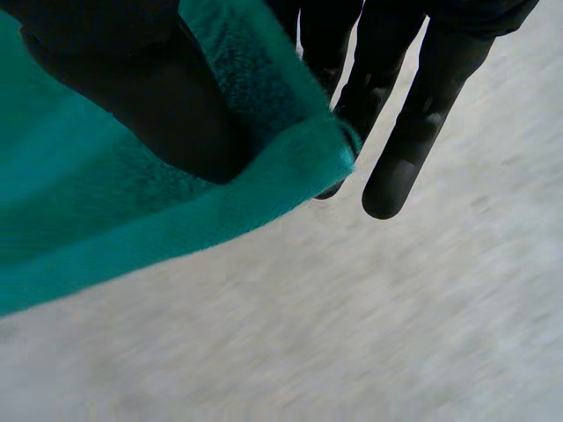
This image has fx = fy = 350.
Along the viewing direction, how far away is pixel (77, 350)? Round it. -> 48 centimetres.
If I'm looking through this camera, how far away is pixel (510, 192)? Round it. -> 69 centimetres.
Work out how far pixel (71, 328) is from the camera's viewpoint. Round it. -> 48 centimetres.
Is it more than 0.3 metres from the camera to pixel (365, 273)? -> Yes.
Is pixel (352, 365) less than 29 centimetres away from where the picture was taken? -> No.
